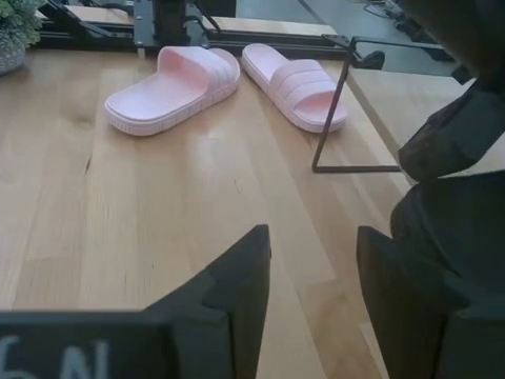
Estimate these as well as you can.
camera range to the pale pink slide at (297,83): 51.6 cm
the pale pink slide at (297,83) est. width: 9.4 cm
